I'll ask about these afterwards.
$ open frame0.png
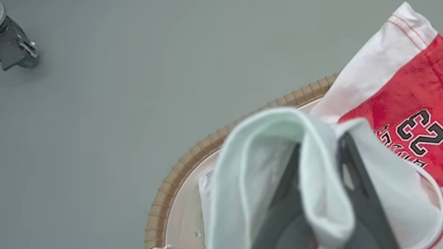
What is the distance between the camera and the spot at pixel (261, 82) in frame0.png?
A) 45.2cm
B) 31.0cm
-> A) 45.2cm
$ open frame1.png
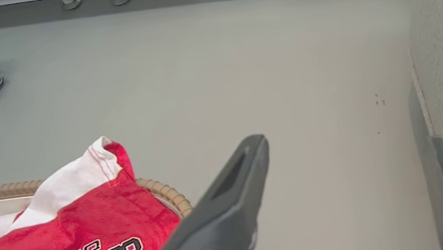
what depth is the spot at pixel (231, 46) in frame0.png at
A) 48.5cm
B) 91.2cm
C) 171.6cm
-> A) 48.5cm
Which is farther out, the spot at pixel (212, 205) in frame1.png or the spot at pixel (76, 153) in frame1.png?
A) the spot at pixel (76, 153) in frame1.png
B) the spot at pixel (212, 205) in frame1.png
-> A) the spot at pixel (76, 153) in frame1.png
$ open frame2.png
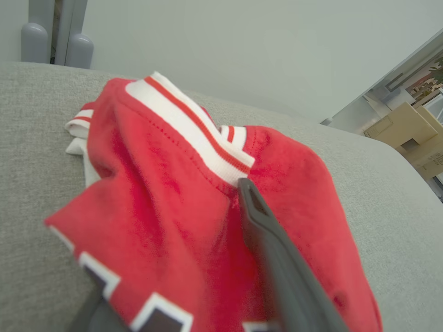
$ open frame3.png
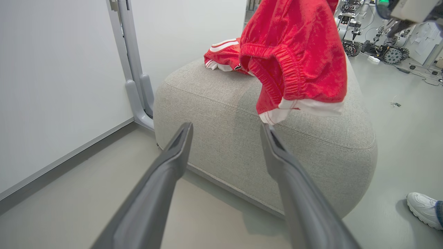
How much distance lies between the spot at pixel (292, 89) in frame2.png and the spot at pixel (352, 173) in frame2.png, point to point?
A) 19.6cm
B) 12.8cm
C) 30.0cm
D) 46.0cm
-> D) 46.0cm
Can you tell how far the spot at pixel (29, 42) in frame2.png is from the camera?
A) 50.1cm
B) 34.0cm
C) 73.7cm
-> B) 34.0cm
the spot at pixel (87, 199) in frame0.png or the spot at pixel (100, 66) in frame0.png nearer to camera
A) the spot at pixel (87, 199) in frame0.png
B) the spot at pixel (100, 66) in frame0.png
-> A) the spot at pixel (87, 199) in frame0.png
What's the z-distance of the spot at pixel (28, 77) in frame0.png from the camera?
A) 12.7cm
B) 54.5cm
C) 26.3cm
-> B) 54.5cm
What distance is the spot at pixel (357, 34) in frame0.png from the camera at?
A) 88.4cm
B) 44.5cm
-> B) 44.5cm
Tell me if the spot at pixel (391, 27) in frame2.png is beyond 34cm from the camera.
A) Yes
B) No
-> A) Yes
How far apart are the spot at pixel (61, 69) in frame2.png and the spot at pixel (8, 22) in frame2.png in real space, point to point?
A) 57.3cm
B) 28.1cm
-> B) 28.1cm
